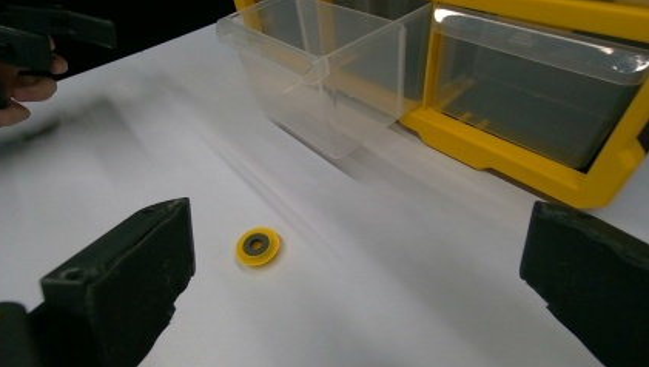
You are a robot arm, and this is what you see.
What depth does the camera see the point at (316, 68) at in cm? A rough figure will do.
Approximately 19 cm.
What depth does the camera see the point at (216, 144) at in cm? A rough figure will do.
Approximately 32 cm.
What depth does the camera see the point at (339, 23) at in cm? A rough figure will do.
Approximately 26 cm.
